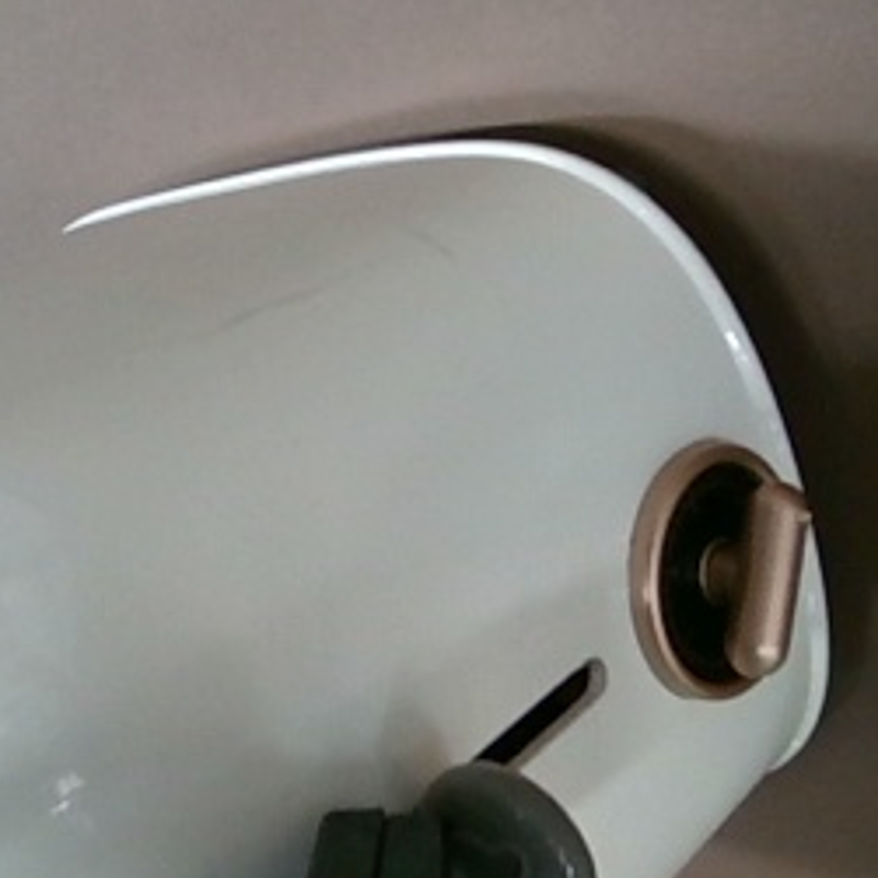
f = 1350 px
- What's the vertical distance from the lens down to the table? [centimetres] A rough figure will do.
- It's 19 cm up.
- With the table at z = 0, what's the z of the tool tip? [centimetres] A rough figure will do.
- I'd estimate 12 cm.
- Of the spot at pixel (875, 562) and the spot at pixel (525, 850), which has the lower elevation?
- The spot at pixel (875, 562) is lower.
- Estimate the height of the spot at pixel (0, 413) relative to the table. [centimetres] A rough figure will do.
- It's 12 cm up.
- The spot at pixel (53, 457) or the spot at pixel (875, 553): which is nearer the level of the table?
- The spot at pixel (875, 553) is lower.
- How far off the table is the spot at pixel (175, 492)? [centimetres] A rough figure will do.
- It's 11 cm up.
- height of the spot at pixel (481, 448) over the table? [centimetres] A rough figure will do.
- Its height is 7 cm.
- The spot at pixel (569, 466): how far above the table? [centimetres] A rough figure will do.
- It's 6 cm up.
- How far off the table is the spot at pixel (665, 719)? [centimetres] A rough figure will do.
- It's 6 cm up.
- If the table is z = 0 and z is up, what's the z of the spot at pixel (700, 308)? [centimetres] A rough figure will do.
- It's 2 cm up.
